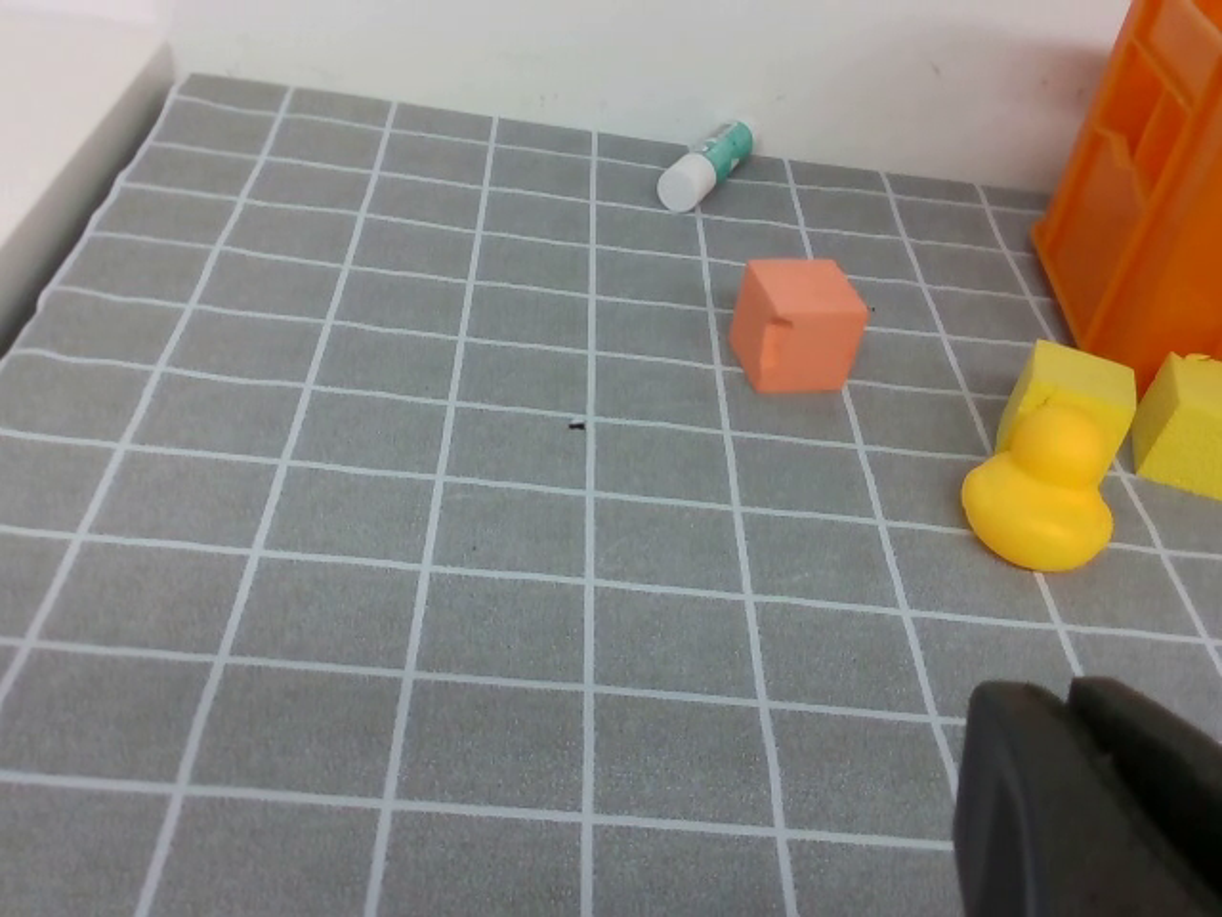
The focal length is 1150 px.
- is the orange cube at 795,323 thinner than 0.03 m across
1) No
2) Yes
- 1
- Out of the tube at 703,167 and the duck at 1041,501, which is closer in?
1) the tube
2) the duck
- 2
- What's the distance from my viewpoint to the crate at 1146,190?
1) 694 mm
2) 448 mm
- 2
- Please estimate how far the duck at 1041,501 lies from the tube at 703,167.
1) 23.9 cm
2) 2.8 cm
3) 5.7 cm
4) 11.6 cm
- 1
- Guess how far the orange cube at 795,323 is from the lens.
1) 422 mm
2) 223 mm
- 1
